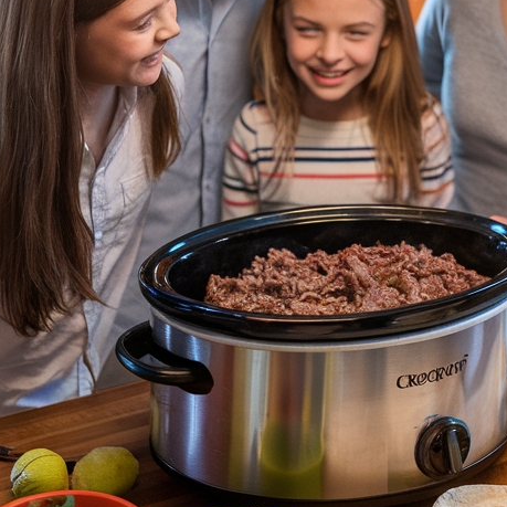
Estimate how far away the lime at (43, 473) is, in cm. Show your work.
Edges: (10, 474), (68, 474)
True size: about 6.3 cm
Apparent size = 68 - 10 = 58 px
Focal length: about 1360 px
Depth = focal length * true size / apparent size = 1360 * 6.3 / 58 = 147.7 cm
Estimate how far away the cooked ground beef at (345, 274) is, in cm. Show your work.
Edges: (205, 290), (487, 276)
True size: about 33.7 cm
Apparent size = sqrt((487 - 205)^2 + (290 - 276)^2) = 282 px
Depth = focal length * true size / apparent size = 1360 * 33.7 / 282 = 162.5 cm
